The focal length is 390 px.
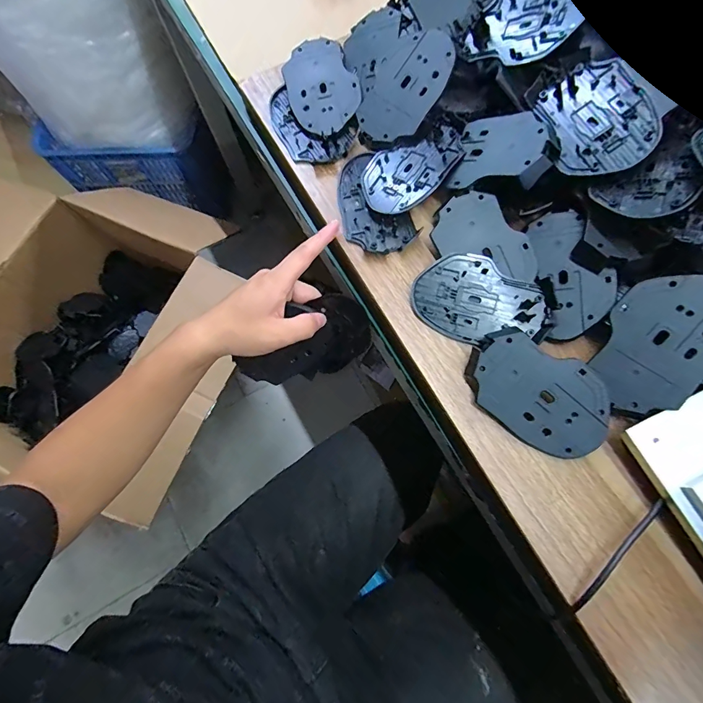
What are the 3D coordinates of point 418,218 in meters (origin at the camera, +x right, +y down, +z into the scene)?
(0.062, -0.125, 0.367)

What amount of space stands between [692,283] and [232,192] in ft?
3.83

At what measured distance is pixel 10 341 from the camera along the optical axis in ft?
2.82

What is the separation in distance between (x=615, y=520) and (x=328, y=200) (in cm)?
36.9

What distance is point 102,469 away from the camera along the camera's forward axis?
35.8 cm

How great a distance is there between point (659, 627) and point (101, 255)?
120.6 centimetres

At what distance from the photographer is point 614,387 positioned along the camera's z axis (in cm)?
30.3

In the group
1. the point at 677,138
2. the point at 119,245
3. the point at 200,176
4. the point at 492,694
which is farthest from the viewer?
the point at 200,176

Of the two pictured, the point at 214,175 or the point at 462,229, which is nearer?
the point at 462,229

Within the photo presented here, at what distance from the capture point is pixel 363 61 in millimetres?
407

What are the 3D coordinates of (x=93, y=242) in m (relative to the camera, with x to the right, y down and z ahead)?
(-0.634, -0.268, 0.963)

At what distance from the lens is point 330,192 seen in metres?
0.39

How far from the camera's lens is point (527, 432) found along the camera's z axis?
12.27 inches

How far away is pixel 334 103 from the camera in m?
0.41

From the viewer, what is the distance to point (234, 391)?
43.11 inches

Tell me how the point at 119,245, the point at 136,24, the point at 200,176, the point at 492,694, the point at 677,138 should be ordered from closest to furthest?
the point at 677,138 < the point at 492,694 < the point at 136,24 < the point at 119,245 < the point at 200,176

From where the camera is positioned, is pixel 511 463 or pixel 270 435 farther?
pixel 270 435

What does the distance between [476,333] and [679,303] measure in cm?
14.5

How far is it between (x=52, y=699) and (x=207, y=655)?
0.533 feet

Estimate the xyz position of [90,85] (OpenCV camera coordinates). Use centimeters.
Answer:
(-57.5, -58.6, 86.3)

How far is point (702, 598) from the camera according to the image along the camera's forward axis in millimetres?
273

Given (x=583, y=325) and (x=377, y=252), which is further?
(x=377, y=252)

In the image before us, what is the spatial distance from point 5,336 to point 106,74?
60.9 centimetres
